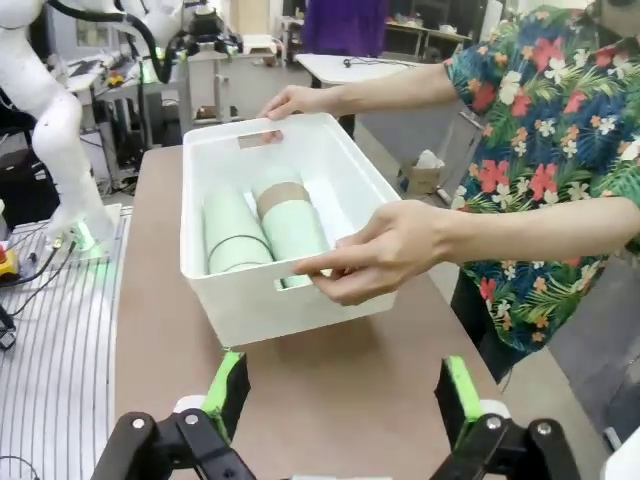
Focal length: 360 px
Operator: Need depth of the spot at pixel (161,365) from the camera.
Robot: 51.0 cm
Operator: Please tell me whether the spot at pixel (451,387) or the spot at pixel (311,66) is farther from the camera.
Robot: the spot at pixel (311,66)
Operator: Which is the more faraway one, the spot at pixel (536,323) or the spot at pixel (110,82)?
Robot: the spot at pixel (110,82)
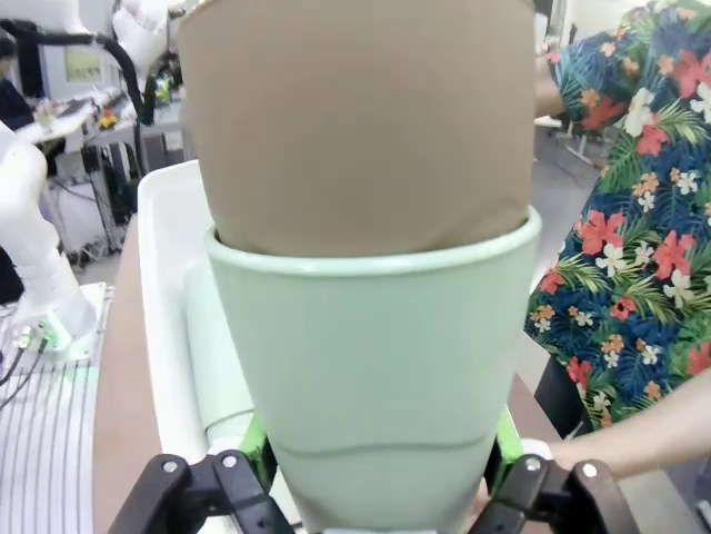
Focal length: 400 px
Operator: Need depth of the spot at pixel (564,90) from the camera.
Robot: 46.3 cm
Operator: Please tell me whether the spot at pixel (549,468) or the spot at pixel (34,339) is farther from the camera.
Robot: the spot at pixel (34,339)
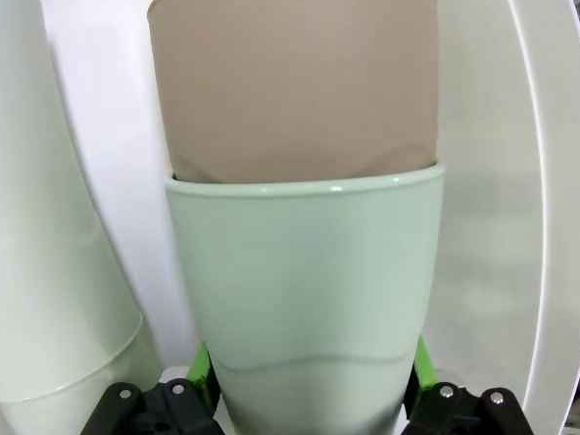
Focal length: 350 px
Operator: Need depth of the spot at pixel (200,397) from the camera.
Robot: 9.5 cm
